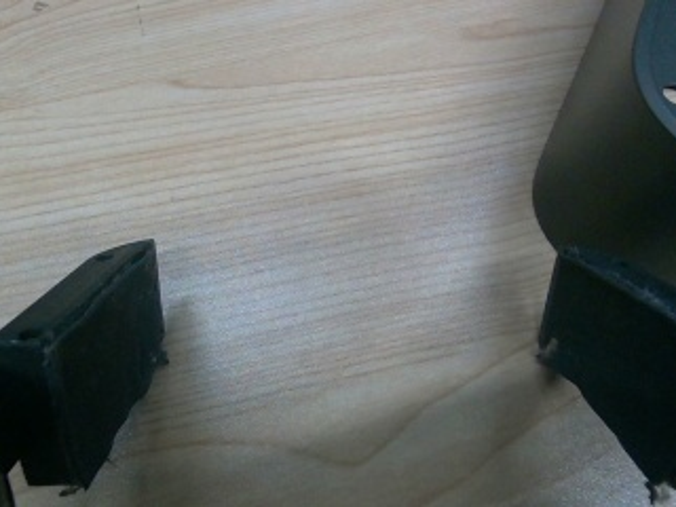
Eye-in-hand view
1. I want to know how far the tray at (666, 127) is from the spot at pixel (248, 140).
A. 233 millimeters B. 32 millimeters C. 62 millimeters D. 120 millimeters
D
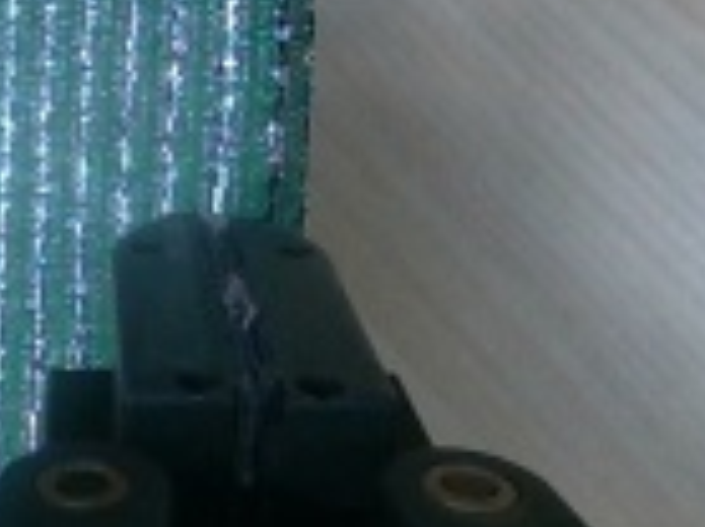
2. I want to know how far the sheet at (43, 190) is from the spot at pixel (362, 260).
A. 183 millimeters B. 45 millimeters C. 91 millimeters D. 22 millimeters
C
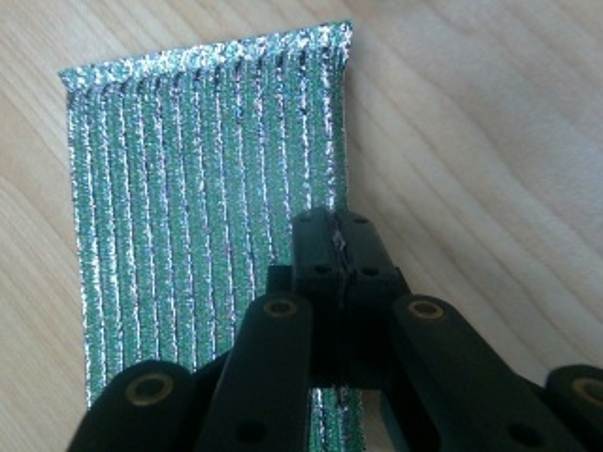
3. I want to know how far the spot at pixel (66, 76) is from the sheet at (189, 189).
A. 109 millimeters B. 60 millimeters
B
